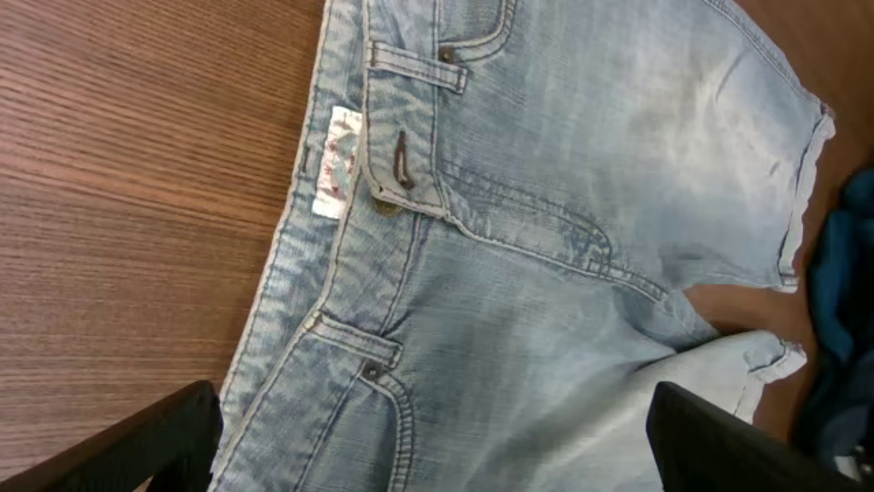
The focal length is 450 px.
Is the button at pixel (389, 209) beyond where the jaws end up after a 3.9 in advance along their pointing direction?
A. No
B. Yes
Answer: B.
Which way should the end effector shift to line up with the denim at pixel (474, 323), left or right?
A. left
B. right
Answer: B.
Homework: given the wrist camera view, must the robot's hand move up or down to point directly at the metal rivet at pixel (447, 52)?
A. down
B. up
Answer: B.
how far is the metal rivet at pixel (447, 52) in front of gripper along the direction its pointing
A. 7.2 in
B. 4.7 in
C. 11.0 in
Answer: A.
How far ahead, along the approach direction, is the denim at pixel (474, 323) from the gripper fingers?
A. 21.9 in
B. 11.2 in
C. 5.8 in
Answer: C.
Figure out whether the button at pixel (389, 209) lies left or right of the hand.
A. right
B. left
Answer: B.
How far must the arm move sideways so the gripper is aligned with the metal rivet at pixel (447, 52)?
Answer: 0.2 in to the right
